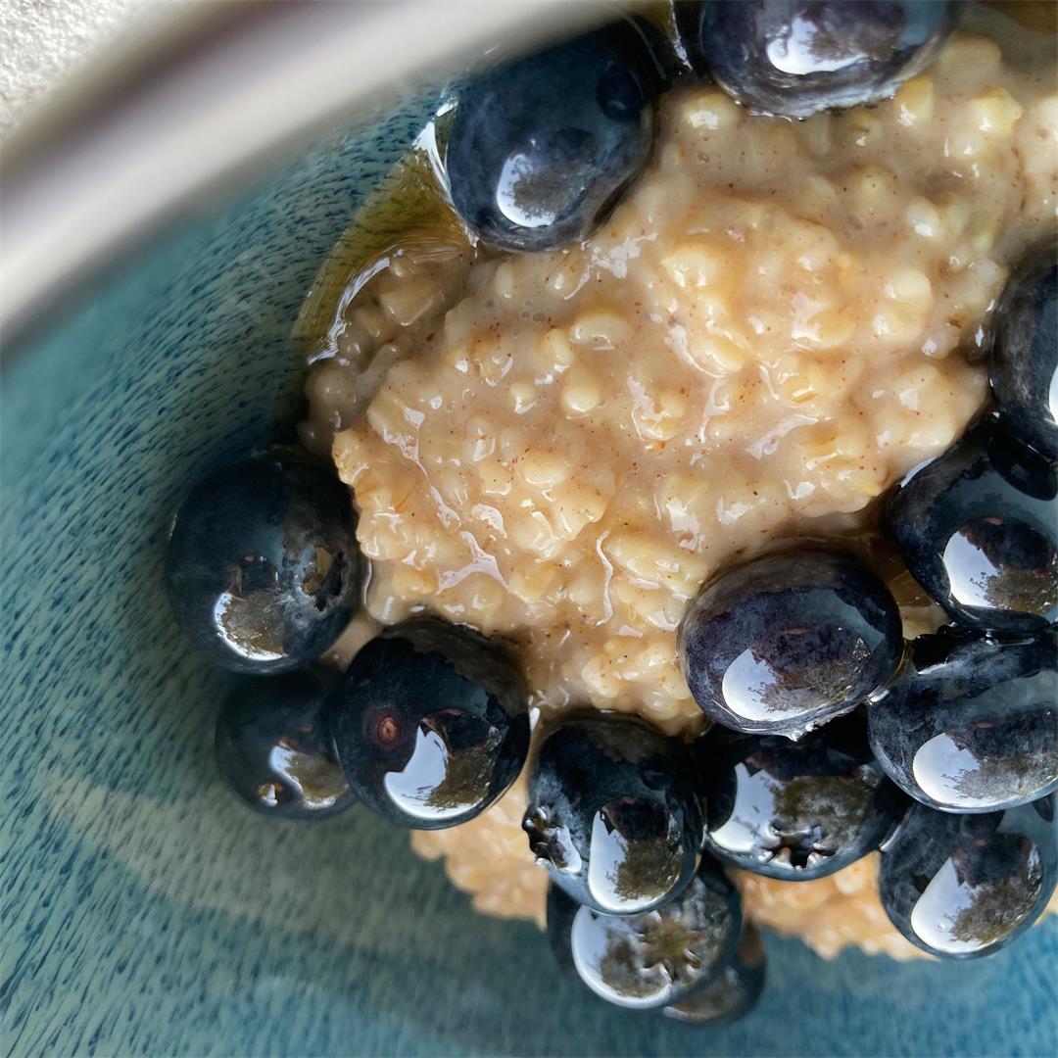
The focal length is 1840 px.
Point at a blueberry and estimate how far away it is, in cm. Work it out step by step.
Pixel: (553, 140)
Edges: (471, 226), (645, 40)
Size in pixels = sqrt((645 - 471)**2 + (226 - 40)**2) = 255 px
Real size ~ 1.6 cm
Distance = focal length * real size / size in pixels = 1840 * 1.6 / 255 = 11.5 cm
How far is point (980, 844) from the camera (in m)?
0.135
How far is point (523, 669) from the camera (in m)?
0.139
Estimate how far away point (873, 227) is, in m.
0.119
